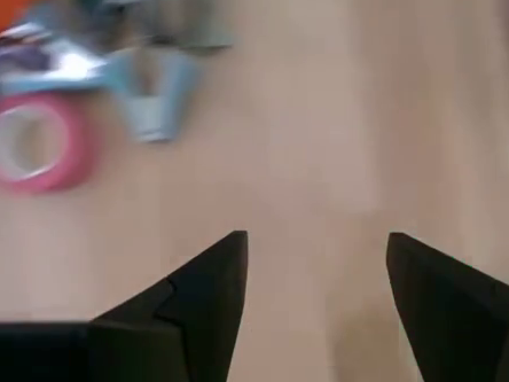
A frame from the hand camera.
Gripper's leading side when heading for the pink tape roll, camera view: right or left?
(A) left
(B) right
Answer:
A
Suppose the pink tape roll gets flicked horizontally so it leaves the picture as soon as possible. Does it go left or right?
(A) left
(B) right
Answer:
A
